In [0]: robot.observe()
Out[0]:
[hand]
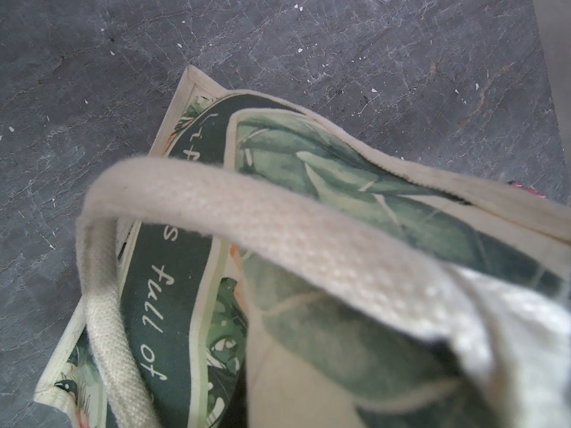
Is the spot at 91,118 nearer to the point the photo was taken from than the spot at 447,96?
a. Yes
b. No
a. Yes
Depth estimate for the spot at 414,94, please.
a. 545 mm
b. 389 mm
b. 389 mm
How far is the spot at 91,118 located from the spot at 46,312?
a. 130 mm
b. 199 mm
b. 199 mm
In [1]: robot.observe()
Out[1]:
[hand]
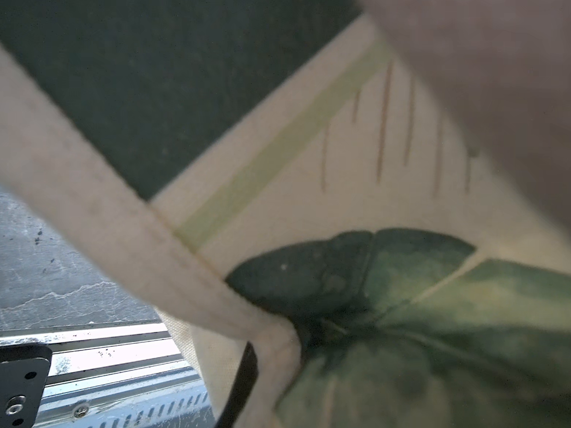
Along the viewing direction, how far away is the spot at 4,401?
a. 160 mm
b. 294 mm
a. 160 mm
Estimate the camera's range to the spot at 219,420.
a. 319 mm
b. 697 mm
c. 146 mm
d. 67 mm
d. 67 mm
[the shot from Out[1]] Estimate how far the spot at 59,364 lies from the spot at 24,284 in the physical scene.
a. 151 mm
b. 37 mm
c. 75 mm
c. 75 mm
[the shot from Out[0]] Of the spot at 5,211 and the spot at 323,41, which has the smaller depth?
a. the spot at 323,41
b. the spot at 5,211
b. the spot at 5,211
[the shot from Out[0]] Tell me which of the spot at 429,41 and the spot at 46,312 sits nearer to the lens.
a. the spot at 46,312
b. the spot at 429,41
a. the spot at 46,312
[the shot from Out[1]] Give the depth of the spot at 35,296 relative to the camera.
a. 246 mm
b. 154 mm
b. 154 mm
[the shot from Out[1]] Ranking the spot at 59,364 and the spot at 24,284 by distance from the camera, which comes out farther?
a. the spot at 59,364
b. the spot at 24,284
a. the spot at 59,364
